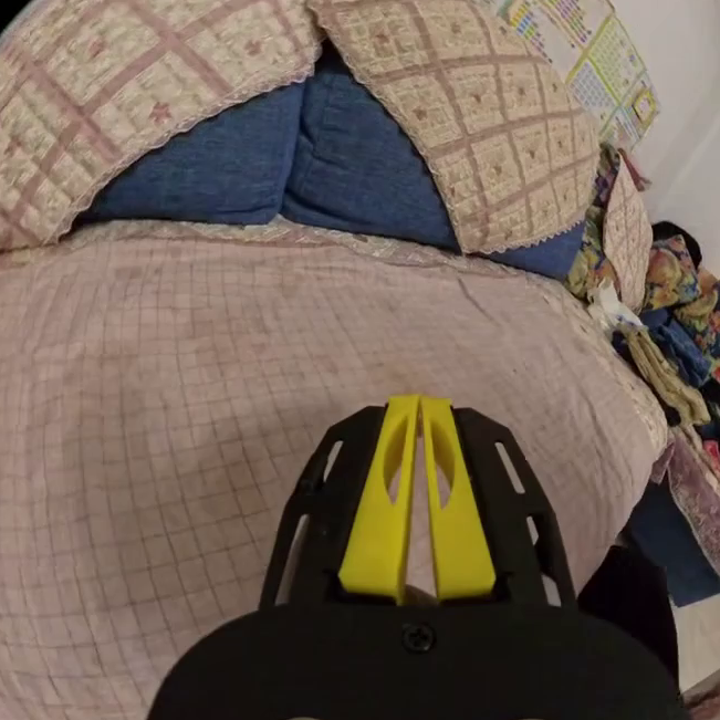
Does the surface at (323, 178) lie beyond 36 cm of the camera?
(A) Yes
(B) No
A

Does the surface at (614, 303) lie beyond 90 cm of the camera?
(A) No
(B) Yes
B

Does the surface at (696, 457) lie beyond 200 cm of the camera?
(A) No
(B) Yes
A

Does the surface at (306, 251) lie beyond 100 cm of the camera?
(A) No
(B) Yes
A

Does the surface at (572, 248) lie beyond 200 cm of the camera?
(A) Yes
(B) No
B

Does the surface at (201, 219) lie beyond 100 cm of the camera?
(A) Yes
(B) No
B

